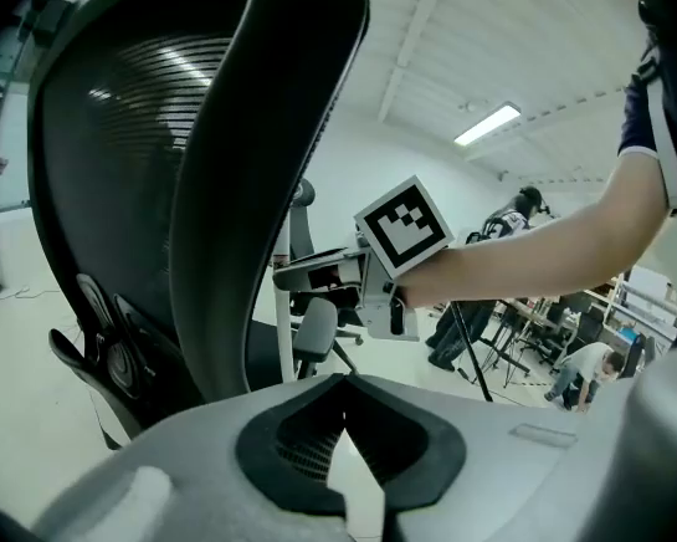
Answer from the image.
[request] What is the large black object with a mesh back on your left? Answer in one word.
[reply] Chair
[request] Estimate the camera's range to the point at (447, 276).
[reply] approx. 17 centimeters
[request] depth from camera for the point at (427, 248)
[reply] approx. 15 centimeters
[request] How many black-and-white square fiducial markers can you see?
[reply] Just one
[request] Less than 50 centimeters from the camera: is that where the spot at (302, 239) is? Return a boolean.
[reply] false
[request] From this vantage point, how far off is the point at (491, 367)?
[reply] approx. 150 centimeters
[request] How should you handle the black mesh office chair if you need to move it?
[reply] Grip its frame firmly and push it slowly, without snagging or poking the mesh.
